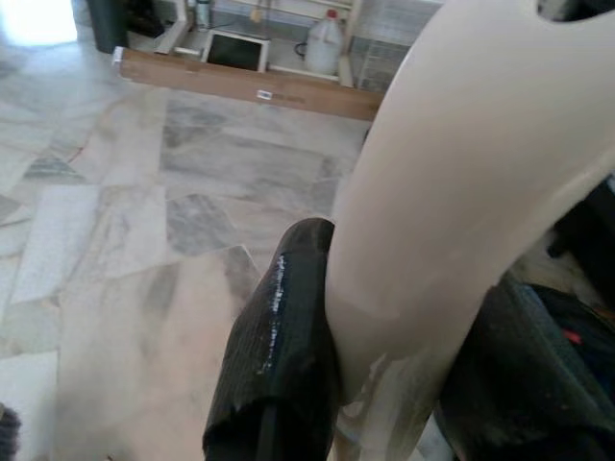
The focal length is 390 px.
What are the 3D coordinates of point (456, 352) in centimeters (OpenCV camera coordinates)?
(2.3, 2.0, 6.1)

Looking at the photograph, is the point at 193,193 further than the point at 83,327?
Yes

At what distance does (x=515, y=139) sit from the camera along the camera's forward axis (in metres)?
0.063

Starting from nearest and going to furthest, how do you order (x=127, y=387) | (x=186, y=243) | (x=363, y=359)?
(x=363, y=359)
(x=127, y=387)
(x=186, y=243)

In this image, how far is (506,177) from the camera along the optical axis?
66 millimetres

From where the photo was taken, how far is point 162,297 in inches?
34.05

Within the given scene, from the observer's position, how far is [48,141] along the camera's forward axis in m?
1.130

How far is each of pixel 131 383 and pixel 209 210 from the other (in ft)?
1.541

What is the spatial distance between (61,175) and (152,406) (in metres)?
0.684

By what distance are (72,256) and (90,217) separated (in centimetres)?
12.3

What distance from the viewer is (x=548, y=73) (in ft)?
0.193

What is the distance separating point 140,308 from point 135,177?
425mm

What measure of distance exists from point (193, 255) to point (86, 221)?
0.282 meters

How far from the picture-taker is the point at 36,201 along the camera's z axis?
0.977 meters

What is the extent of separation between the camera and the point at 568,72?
58mm

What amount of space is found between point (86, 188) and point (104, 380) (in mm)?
530

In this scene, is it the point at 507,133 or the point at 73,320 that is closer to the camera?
the point at 507,133

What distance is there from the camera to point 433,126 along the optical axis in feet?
0.221

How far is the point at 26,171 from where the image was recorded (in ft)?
3.404

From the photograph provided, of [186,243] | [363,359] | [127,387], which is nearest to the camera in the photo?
[363,359]

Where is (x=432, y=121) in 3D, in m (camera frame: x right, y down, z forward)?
(0.022, -0.018, 0.067)

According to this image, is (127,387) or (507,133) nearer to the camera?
(507,133)

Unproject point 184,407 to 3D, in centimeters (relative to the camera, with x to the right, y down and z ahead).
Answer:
(-23.5, 34.6, 73.7)
